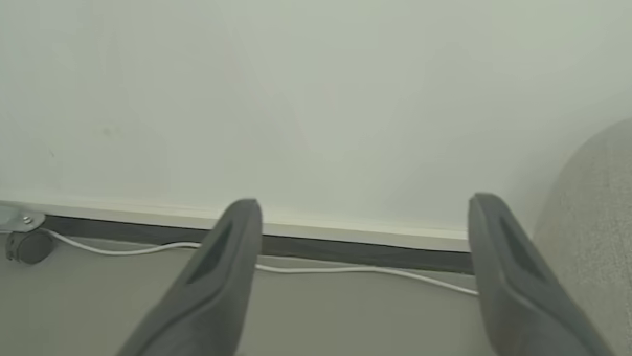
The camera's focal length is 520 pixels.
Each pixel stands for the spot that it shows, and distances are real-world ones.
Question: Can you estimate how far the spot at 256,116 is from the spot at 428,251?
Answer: about 30.9 cm

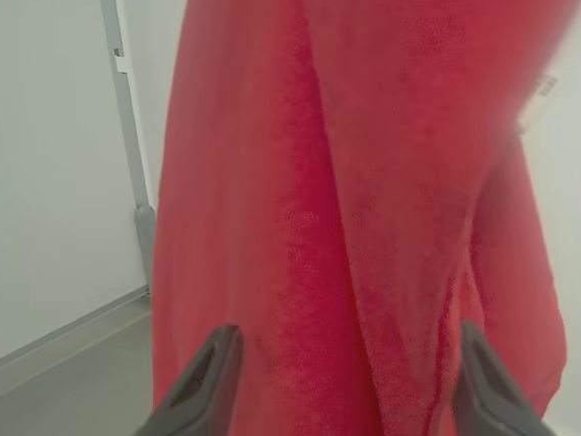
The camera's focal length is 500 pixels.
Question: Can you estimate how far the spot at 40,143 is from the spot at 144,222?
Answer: about 23.0 cm

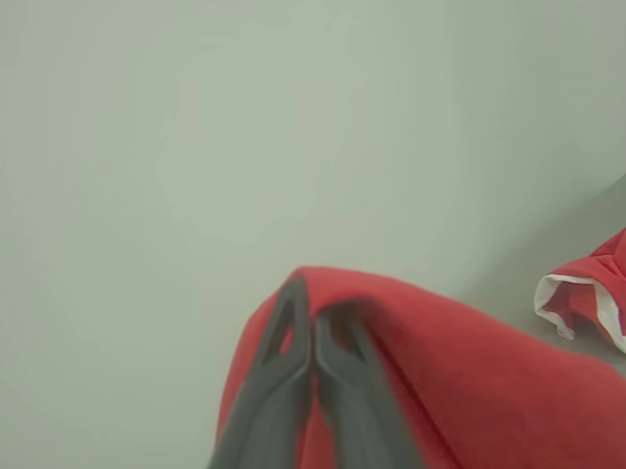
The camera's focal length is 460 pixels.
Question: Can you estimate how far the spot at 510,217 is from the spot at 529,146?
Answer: about 16.8 cm

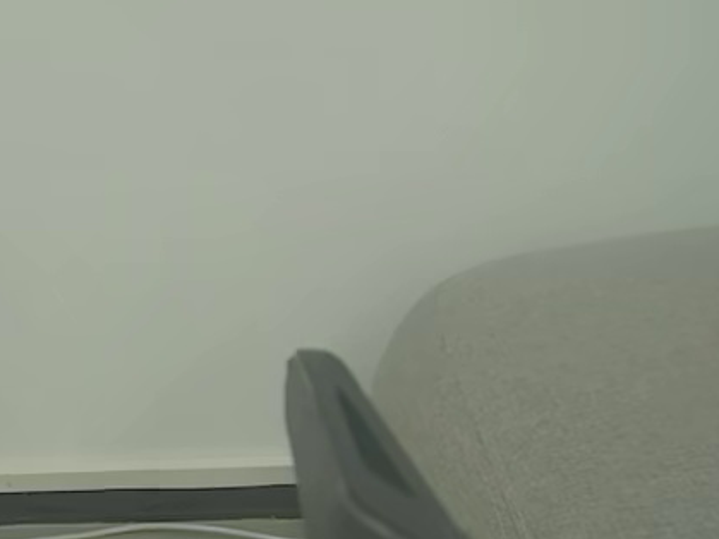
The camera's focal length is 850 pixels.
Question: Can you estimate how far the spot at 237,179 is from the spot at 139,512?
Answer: about 37.7 cm

